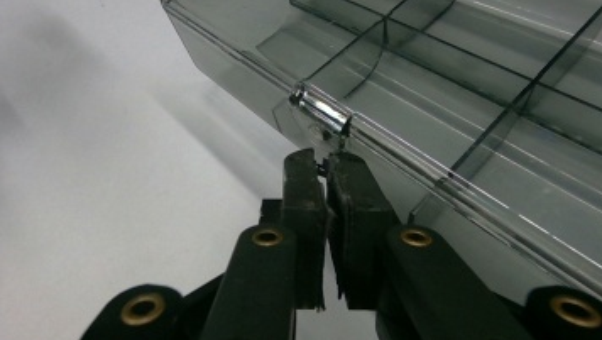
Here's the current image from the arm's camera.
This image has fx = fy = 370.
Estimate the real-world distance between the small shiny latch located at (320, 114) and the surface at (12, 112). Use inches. 7.7
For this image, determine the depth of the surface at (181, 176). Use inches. 6.0
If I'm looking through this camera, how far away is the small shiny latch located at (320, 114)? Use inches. 3.8
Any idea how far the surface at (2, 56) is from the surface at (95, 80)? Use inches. 3.5
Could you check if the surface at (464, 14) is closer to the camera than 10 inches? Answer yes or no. yes
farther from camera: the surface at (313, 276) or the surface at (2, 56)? surface at (2, 56)
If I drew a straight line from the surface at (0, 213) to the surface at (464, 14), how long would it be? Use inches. 9.1
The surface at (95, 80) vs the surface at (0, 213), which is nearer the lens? surface at (0, 213)
